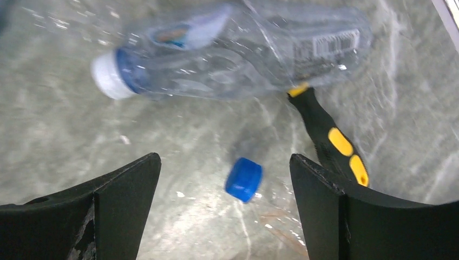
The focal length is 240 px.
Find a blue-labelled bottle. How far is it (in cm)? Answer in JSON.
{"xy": [227, 50], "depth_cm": 15.9}
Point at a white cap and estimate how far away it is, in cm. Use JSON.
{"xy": [113, 88], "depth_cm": 15.0}
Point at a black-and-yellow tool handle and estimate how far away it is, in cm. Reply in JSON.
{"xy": [340, 159], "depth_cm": 17.8}
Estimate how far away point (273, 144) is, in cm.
20.1
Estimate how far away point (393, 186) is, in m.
0.215
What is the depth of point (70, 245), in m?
0.070
